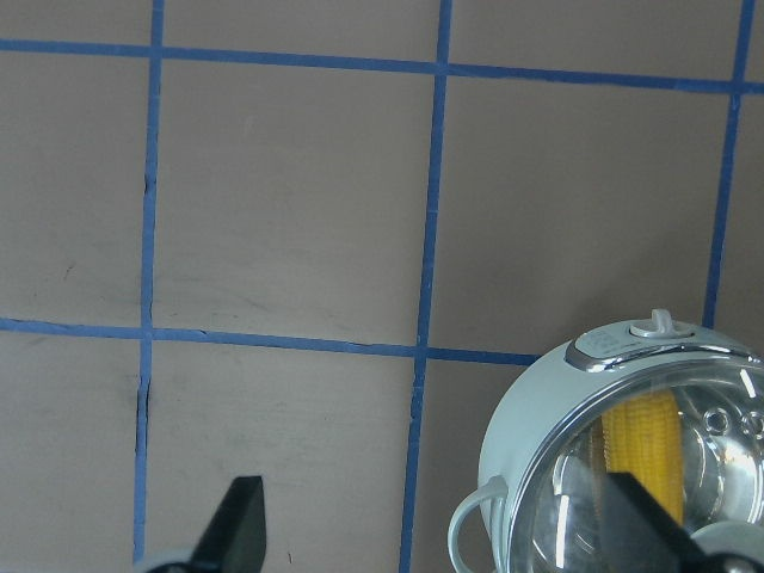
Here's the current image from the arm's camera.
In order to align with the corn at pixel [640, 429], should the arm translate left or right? right
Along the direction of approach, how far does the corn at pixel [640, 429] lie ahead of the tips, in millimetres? about 217 mm
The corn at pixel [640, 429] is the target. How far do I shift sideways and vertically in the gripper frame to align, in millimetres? right by 165 mm and down by 63 mm
